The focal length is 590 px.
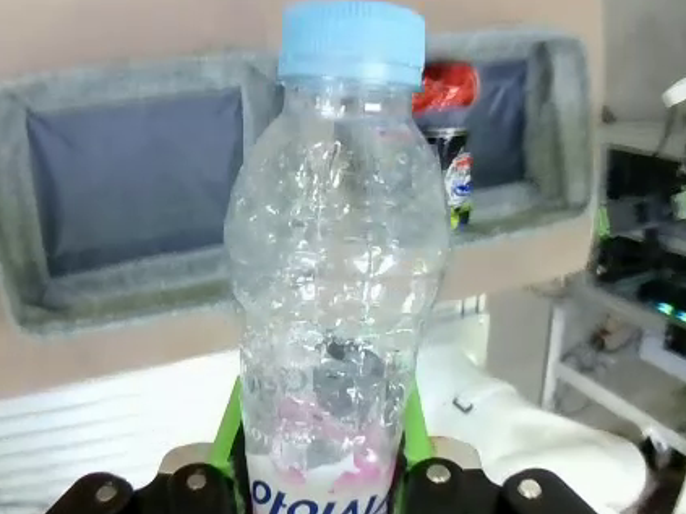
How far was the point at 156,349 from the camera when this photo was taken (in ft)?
1.96

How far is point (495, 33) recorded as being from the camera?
579 mm

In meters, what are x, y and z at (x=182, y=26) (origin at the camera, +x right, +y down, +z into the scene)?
(-0.150, -0.220, 0.517)

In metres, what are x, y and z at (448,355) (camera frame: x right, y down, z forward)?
(0.162, 0.150, 0.883)

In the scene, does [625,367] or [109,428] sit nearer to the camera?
[109,428]

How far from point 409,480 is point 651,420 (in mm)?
1994

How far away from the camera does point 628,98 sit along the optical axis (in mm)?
2061

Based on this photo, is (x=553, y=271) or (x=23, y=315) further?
(x=553, y=271)

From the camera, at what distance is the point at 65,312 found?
511 millimetres

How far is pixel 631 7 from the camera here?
195.7 centimetres

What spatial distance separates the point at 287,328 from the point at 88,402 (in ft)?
2.31

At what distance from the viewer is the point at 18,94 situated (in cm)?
43.7

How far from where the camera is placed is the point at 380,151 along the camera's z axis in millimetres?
113

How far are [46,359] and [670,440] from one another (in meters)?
1.84

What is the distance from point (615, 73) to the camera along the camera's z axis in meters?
2.00

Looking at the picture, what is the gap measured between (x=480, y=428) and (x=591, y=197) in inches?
13.08

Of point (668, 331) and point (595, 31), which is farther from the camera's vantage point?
point (668, 331)

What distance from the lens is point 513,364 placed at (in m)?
2.18

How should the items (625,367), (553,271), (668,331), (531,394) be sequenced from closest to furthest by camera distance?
1. (553,271)
2. (668,331)
3. (531,394)
4. (625,367)

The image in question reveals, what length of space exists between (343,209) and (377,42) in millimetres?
33

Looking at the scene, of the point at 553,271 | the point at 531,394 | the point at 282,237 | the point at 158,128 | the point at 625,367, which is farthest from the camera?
the point at 625,367

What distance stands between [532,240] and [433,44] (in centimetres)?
33.9

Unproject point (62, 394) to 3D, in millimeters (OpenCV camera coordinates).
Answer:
(-365, 183, 696)
